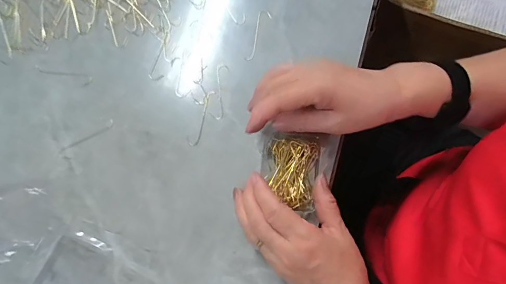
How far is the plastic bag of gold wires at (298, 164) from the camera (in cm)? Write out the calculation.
Edge pixels: (311, 133), (296, 211)
Actual size: about 7.9 cm
Size in pixels = sqrt((311 - 296)^2 + (211 - 133)^2) = 79 px
Focal length: about 340 px
Depth = focal length * actual size / size in pixels = 340 * 7.9 / 79 = 34.0 cm
